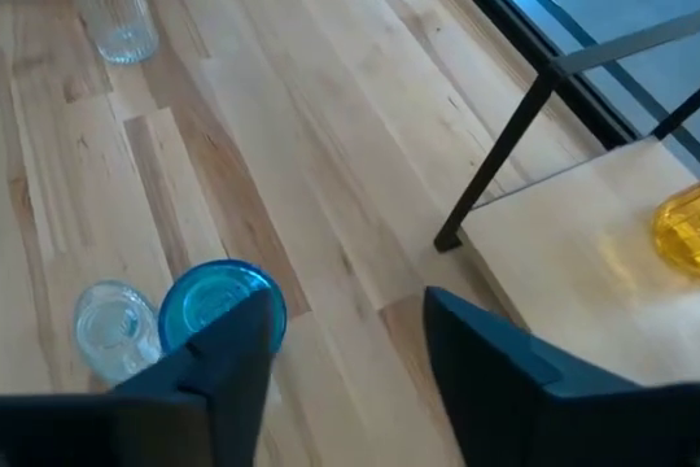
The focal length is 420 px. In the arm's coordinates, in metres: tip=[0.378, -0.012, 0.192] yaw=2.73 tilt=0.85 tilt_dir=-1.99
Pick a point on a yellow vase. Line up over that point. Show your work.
Yellow vase: at (686, 213)
Going straight down, the gripper lands at: (322, 400)
Error right in the image ≈ 0.241 m
Error up in the image ≈ 0.107 m
Image right, in the arm's axes = (cos(yaw), sin(yaw)) = (cos(2.73), sin(2.73)) = (-0.916, 0.400)
Image up, in the arm's axes = (-sin(yaw), cos(yaw)) = (-0.400, -0.916)
Move = error right · image right + error up · image up = 0.241 · (-0.916, 0.400) + 0.107 · (-0.400, -0.916) = (-0.264, -0.002) m
Goal = tip + move = (0.378, -0.012) + (-0.264, -0.002) = (0.114, -0.014) m
Distance to move = √((-0.264)² + (-0.002)²) = 0.264 m
Lined up to begin with (within 0.02 m)? 0.264 ≥ 0.02, so no
